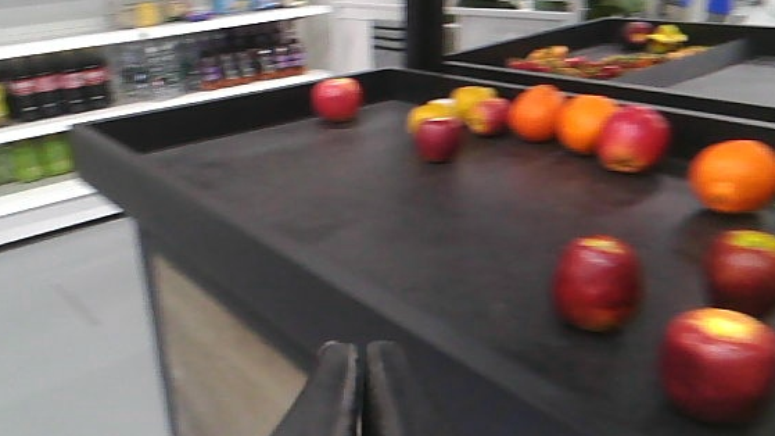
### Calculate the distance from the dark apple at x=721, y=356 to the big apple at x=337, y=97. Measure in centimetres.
99.5 centimetres

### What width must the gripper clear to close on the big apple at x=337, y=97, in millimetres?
104 millimetres

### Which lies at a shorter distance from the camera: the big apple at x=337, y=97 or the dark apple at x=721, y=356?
The dark apple

